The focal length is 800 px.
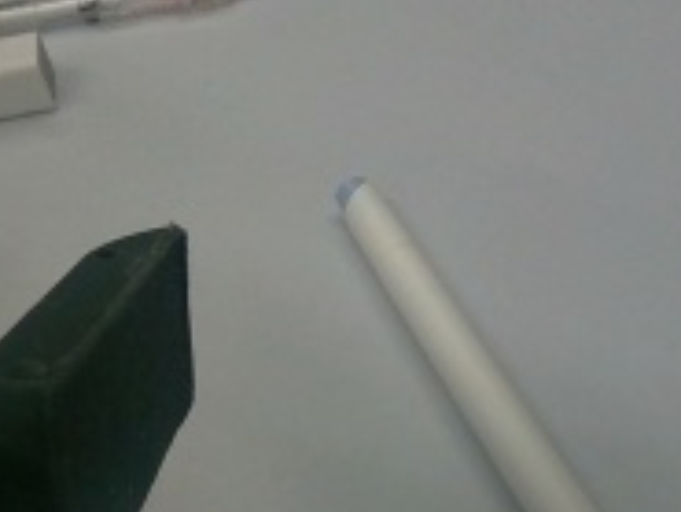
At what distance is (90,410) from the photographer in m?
0.073

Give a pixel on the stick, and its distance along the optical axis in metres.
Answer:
[495,425], 0.178 metres

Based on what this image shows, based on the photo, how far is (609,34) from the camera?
0.868ft

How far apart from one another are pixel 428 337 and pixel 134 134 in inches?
4.76

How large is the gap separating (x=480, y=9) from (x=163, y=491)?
19.2cm

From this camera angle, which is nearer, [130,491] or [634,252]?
[130,491]

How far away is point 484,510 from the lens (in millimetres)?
172

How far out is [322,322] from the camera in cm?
20.6

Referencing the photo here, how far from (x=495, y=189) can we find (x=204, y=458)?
0.108 m

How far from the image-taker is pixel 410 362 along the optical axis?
196mm

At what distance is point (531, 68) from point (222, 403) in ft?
0.482

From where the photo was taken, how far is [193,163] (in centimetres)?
24.6

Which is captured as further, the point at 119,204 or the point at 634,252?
the point at 119,204

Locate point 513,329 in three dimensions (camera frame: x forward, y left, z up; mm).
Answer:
(199, -43, -18)

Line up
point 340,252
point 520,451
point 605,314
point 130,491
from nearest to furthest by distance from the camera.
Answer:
point 130,491 → point 520,451 → point 605,314 → point 340,252

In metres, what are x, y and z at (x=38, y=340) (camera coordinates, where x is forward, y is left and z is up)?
(0.073, 0.027, -0.007)

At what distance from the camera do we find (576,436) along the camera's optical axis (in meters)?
0.180

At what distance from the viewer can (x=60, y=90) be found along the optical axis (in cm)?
27.3
